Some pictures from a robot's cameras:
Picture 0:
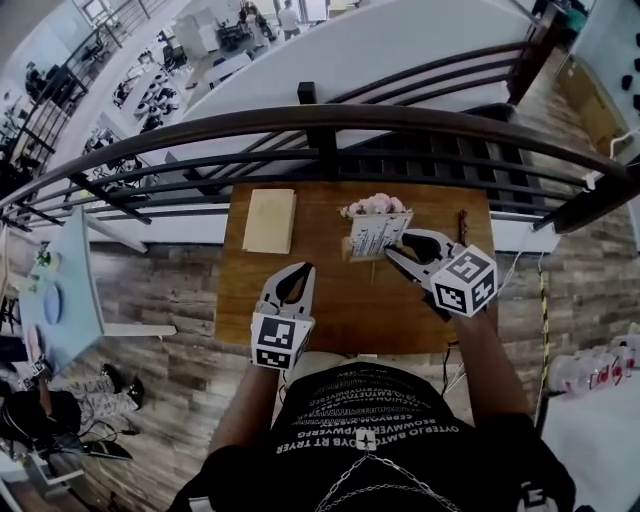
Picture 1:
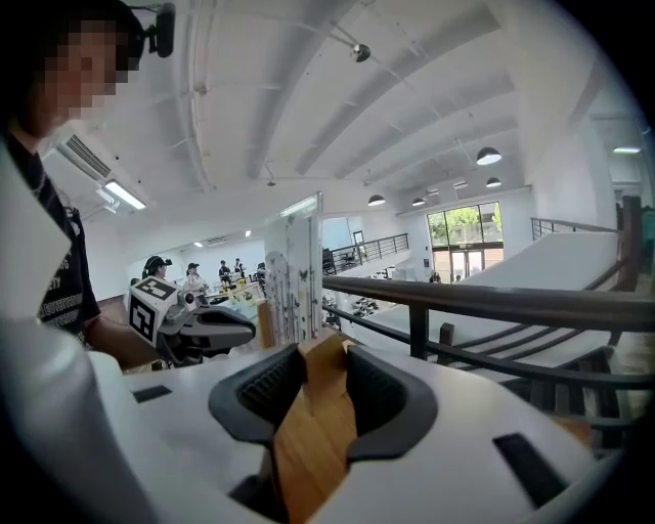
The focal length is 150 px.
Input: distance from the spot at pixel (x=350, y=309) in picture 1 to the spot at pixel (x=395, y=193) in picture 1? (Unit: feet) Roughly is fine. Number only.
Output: 18
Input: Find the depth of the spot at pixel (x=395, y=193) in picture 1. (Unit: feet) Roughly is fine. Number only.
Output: 20
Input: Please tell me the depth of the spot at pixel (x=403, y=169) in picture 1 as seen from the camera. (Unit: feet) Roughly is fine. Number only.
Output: 14
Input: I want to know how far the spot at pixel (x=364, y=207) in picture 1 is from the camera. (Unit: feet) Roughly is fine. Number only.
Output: 18
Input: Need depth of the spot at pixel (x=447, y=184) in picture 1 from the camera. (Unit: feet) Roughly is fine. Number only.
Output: 14
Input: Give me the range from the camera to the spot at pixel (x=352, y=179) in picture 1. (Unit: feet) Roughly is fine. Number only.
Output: 16
